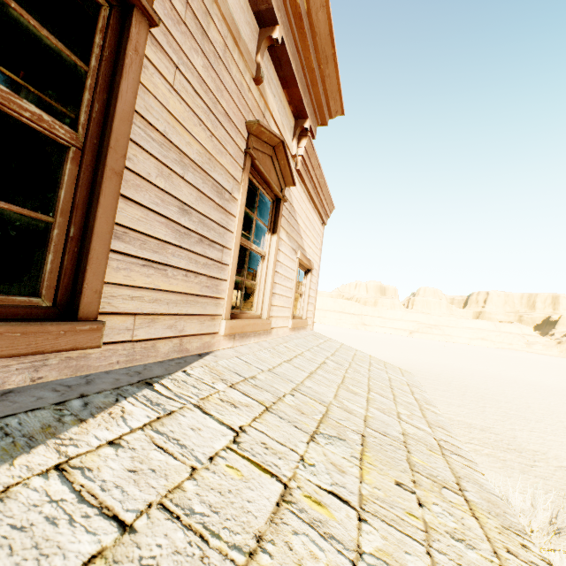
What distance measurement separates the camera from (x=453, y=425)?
13.0 m

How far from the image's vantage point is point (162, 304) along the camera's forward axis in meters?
1.92

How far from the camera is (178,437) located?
1241 mm

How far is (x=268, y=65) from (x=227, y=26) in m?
0.95

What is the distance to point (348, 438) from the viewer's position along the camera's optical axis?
1893mm

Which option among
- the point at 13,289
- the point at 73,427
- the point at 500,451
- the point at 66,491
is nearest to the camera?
the point at 66,491

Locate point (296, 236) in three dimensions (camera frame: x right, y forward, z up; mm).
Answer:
(236, 4875, 800)

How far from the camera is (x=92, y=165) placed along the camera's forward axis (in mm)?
1430

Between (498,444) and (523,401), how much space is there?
11.8 m

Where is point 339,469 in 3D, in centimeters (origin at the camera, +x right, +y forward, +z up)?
(29, 148, -97)

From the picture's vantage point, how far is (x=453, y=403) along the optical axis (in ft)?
55.4

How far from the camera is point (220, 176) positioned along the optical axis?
2.46 m

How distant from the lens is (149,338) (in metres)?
1.83

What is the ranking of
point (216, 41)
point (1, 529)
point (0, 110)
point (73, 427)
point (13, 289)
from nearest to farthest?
point (1, 529) → point (73, 427) → point (0, 110) → point (13, 289) → point (216, 41)

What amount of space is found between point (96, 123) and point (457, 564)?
256 cm

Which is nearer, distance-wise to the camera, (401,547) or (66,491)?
(66,491)

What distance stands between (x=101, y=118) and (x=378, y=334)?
83359 mm

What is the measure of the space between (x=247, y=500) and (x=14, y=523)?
2.19ft

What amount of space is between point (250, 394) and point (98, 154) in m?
1.69

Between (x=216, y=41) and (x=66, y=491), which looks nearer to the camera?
(x=66, y=491)

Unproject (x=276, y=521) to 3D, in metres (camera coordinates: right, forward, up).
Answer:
(-0.02, 1.00, -0.84)

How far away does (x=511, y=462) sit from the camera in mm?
9945

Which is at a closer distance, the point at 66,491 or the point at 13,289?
the point at 66,491
